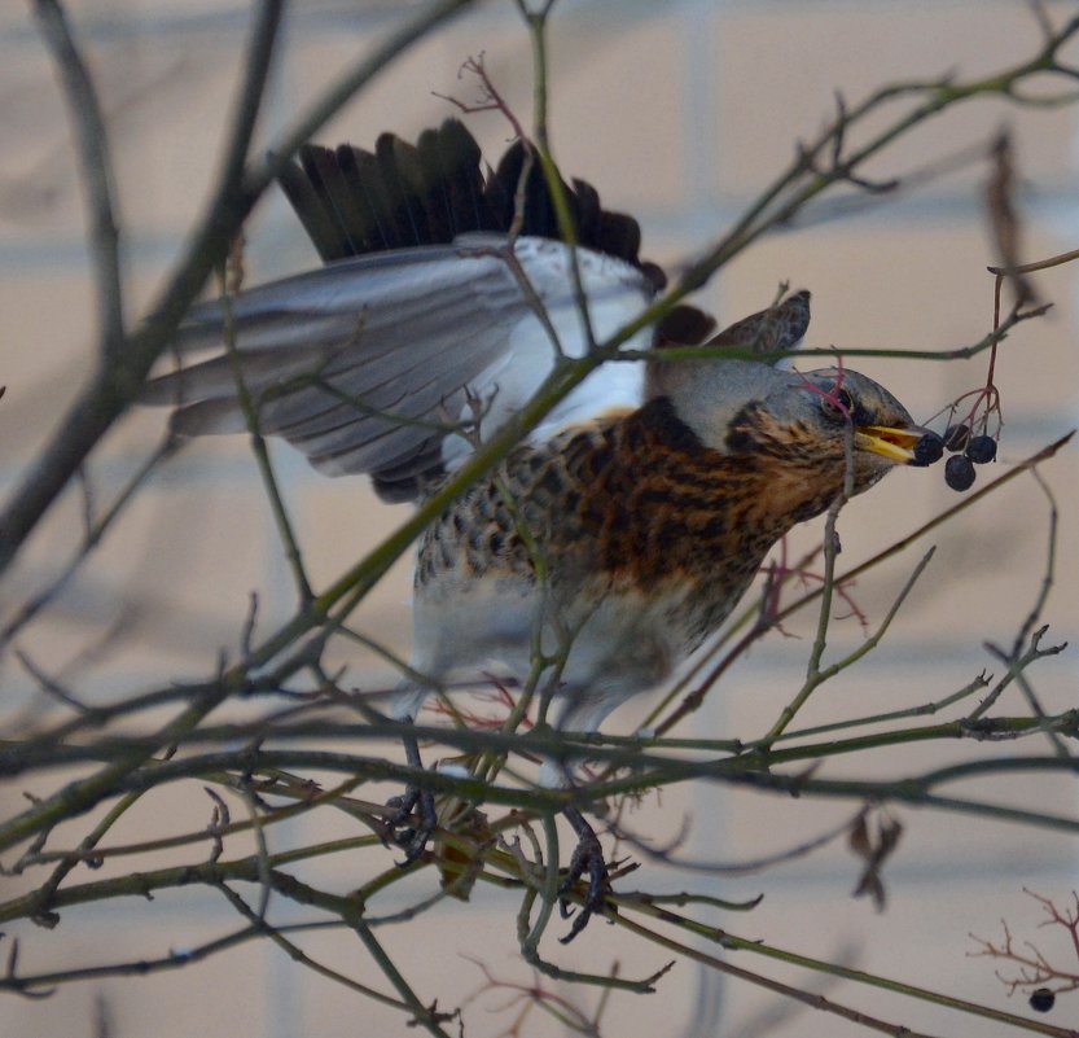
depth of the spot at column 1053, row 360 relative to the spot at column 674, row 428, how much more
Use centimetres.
18.5 cm.
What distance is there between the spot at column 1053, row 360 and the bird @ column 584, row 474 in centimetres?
24.2 cm.
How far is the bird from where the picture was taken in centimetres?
59.2 cm.
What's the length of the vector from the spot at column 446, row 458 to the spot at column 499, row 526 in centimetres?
3.9 cm.
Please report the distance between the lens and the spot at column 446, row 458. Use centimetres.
62.4 cm.
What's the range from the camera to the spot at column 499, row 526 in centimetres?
59.1 cm.
